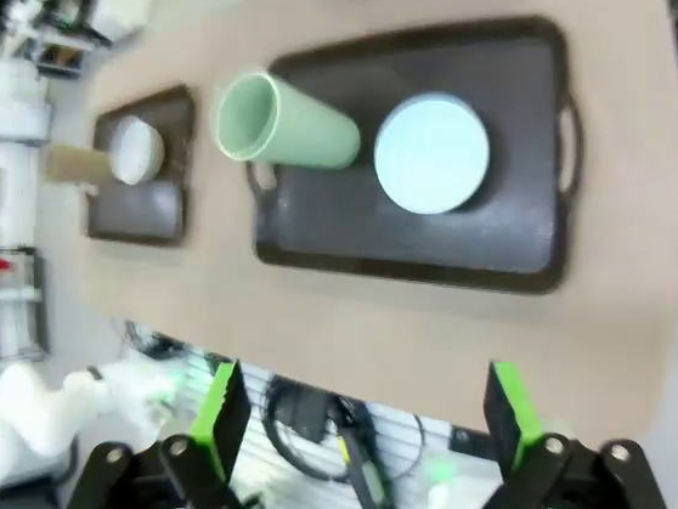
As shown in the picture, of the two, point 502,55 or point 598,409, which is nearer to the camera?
point 598,409

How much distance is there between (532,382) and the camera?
41.4 centimetres

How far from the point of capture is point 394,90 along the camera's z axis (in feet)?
1.603

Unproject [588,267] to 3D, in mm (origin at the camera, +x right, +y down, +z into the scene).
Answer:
(242, 13, 382)

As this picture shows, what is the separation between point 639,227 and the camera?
1.157 feet

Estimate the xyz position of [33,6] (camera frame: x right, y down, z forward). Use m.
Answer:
(-1.976, -1.569, 2.007)

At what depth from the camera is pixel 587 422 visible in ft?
1.250

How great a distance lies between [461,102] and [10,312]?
423.4 cm

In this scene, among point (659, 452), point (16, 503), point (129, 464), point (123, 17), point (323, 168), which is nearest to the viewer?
point (129, 464)

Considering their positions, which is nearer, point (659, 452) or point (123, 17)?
point (659, 452)

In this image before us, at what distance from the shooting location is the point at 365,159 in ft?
1.681

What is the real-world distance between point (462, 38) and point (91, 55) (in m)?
3.353

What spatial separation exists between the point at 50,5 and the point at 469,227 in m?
3.031

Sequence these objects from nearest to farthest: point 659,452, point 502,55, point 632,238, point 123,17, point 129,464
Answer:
point 129,464 → point 632,238 → point 502,55 → point 659,452 → point 123,17

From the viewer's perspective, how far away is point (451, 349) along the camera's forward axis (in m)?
0.464

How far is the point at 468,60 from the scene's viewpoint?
1.436 feet

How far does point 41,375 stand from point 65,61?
9.234 feet

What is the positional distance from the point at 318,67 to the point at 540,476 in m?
0.554

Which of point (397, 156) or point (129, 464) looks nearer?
point (129, 464)

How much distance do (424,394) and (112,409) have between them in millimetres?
738

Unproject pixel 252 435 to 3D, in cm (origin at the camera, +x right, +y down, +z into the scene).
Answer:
(-18.2, 37.2, 84.7)

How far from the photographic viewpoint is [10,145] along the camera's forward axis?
308.6 cm

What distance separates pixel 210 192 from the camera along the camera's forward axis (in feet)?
2.204
